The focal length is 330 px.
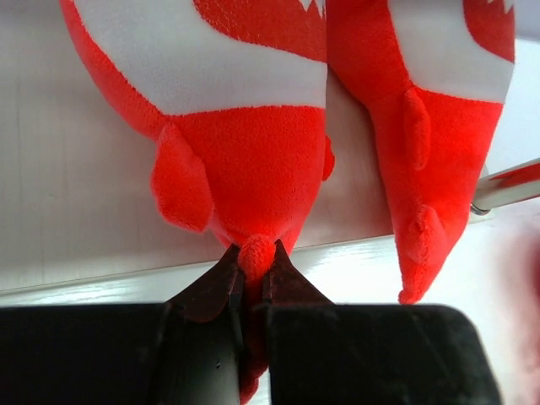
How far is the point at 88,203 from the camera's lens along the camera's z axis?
0.168m

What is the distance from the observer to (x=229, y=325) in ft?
0.234

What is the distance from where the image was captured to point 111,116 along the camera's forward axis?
18.2cm

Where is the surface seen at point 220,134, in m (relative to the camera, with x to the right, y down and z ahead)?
(-0.020, -0.028, 0.125)

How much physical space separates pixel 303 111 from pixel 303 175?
2.6cm

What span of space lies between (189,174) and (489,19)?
0.167 meters

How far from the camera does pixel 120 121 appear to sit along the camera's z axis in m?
0.183

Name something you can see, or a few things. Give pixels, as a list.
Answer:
- white toothy grin [314, 5]

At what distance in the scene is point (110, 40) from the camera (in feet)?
0.360

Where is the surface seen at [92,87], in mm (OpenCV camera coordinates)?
(-100, -67, 182)

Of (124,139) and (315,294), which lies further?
(124,139)

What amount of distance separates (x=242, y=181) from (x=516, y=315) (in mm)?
340

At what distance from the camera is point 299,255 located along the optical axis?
0.267 meters

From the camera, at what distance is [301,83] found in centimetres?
13.3

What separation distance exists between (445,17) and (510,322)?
0.297m

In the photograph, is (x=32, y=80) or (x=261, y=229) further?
(x=32, y=80)

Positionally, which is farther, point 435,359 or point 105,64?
point 105,64

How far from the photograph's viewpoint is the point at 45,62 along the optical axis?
7.00 inches
